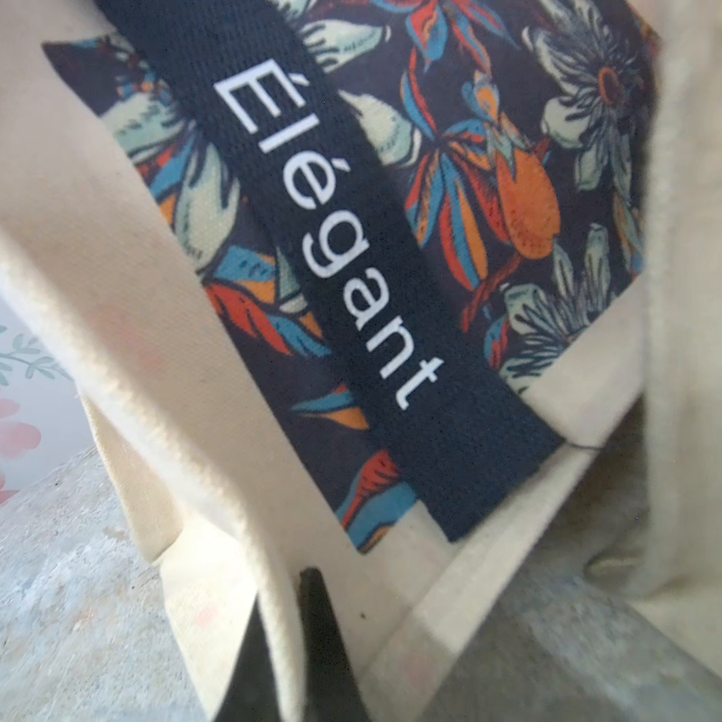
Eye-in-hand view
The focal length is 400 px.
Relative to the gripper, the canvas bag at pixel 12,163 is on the left.
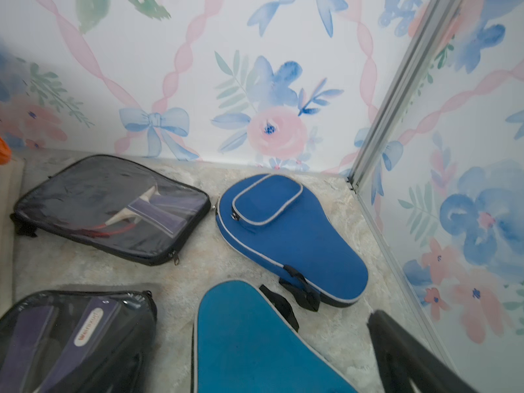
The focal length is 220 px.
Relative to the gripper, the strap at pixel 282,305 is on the right.
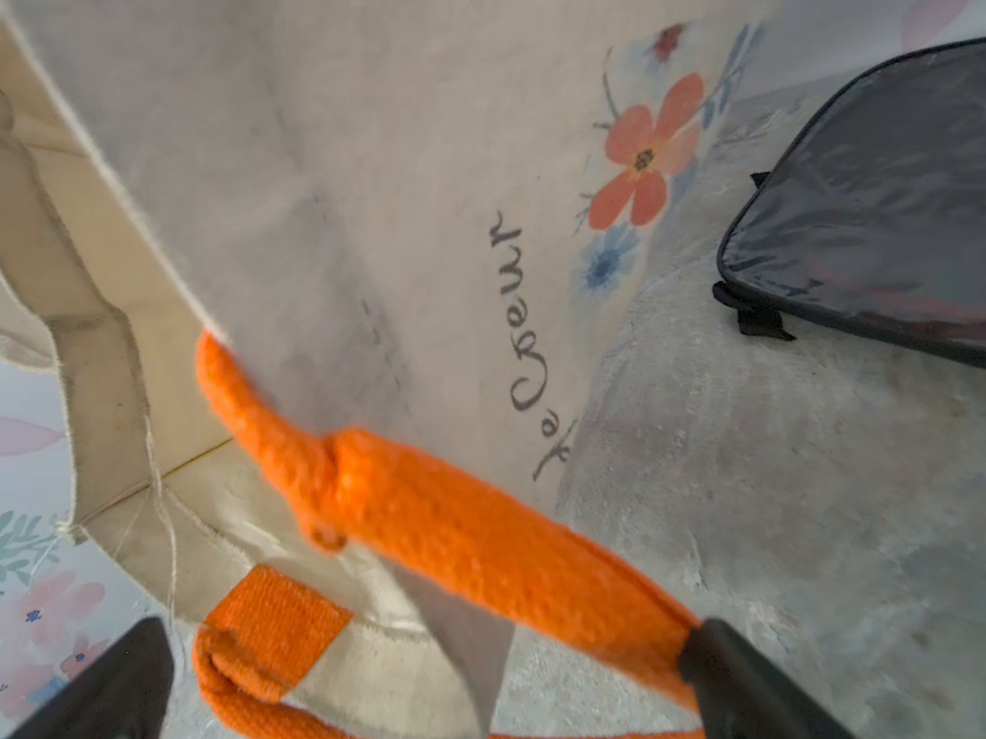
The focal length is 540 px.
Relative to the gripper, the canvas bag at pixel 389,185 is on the left.
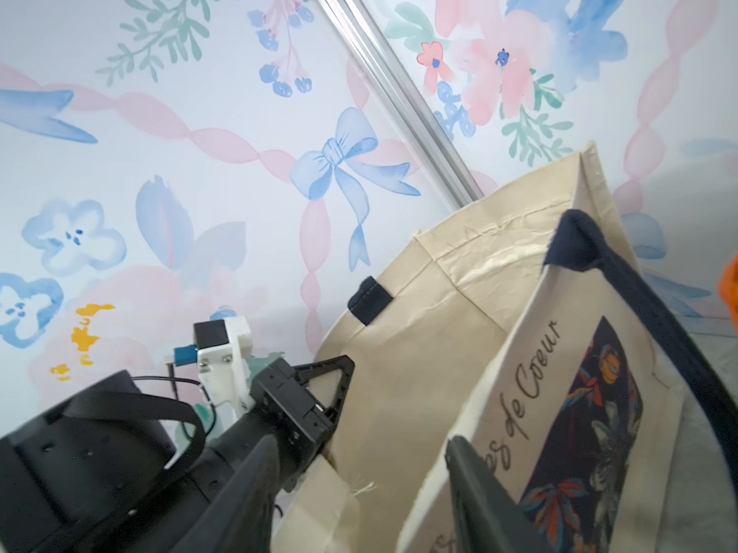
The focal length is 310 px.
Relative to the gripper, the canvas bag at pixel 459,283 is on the right.
